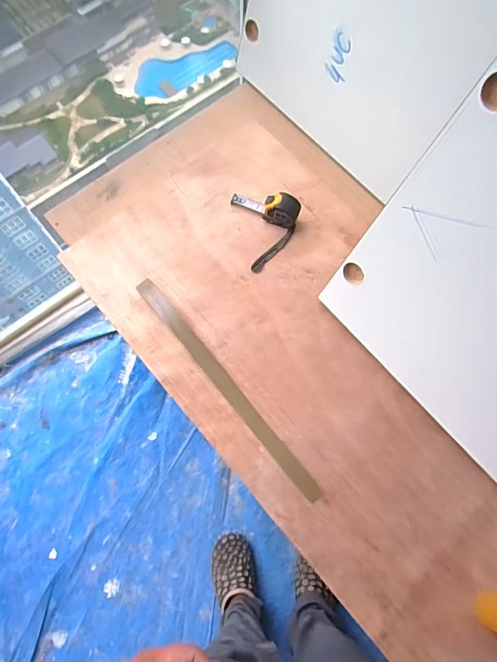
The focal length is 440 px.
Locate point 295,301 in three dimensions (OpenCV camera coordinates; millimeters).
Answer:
(79, -51, 745)

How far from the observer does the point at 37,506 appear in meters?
1.228

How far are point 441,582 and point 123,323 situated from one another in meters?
0.609

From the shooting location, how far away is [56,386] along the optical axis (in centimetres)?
131.8

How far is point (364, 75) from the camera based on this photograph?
71.1cm

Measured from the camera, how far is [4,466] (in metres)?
1.260

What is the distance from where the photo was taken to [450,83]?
0.624m

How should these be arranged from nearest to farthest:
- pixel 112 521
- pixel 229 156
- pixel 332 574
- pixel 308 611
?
pixel 332 574 → pixel 229 156 → pixel 308 611 → pixel 112 521

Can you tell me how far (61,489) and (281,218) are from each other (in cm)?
99.1

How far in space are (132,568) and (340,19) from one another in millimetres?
1305

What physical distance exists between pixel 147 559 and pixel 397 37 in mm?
1275

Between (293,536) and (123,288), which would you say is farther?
(123,288)

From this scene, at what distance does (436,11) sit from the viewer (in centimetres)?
59.4

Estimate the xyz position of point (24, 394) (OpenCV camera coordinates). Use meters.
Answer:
(-0.668, 0.190, 1.313)

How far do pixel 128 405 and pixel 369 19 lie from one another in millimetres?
1084

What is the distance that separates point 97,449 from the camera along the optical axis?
4.145ft

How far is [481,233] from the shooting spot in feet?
1.672

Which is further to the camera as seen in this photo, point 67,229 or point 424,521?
point 67,229

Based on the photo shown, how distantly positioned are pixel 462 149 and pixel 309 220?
0.334m

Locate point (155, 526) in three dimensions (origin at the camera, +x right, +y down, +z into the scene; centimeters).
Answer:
(-25.5, 53.8, 121.2)

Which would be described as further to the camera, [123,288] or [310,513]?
[123,288]

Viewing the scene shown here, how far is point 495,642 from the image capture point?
59.1cm

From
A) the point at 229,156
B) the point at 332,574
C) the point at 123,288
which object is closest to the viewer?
the point at 332,574
